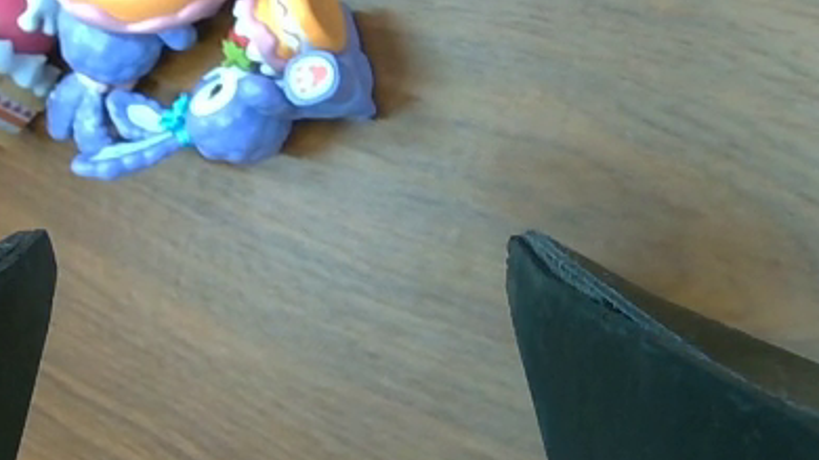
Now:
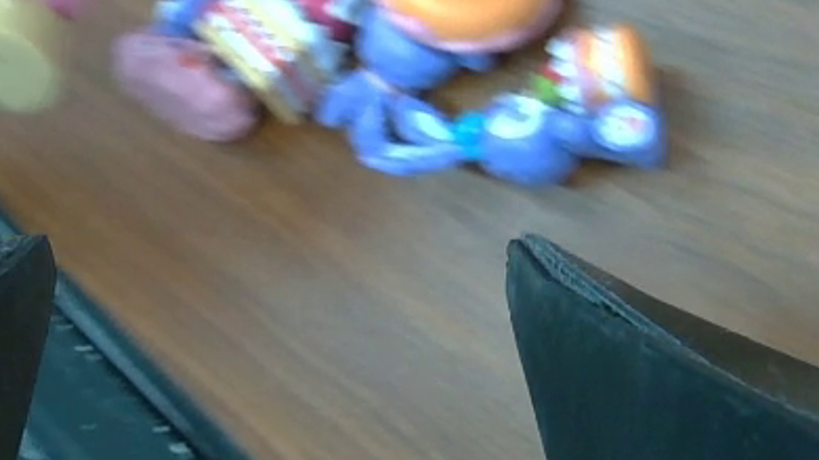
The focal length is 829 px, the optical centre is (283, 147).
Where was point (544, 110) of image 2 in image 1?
[240, 77]
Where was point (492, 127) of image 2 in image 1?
[193, 106]
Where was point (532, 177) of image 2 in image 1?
[241, 151]
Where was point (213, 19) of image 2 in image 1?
out of view
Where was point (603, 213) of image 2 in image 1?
[335, 176]
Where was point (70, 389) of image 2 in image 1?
out of view
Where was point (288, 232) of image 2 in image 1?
hidden
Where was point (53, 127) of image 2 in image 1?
out of view
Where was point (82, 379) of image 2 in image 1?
out of view
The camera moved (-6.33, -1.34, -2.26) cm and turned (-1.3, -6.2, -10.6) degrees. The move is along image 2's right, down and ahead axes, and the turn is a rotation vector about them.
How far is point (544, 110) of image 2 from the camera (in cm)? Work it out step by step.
Same point in image 1: (240, 77)
Lens distortion: small
Without the rotation = (240, 77) rotated by (1.3, 6.2, 10.6) degrees = (345, 60)
Parallax in x = 345 - 544 = -199 px
Pixels from centre = 345 - 283 = 62 px
Depth = (focal length × move right - pixels from centre × move ahead) / parallax = (829 × (-6.33) - 62 × (-2.26)) / (-199) = (-5247.57 - (-140.12)) / (-199) = -5107.45 / (-199) = 25.7 cm
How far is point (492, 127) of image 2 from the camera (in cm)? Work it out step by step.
Same point in image 1: (193, 106)
Lens distortion: small
Without the rotation = (193, 106) rotated by (1.3, 6.2, 10.6) degrees = (293, 80)
Parallax in x = 293 - 492 = -199 px
Pixels from centre = 293 - 283 = 10 px
Depth = (focal length × move right - pixels from centre × move ahead) / parallax = (829 × (-6.33) - 10 × (-2.26)) / (-199) = (-5247.57 - (-22.6)) / (-199) = -5224.97 / (-199) = 26.3 cm
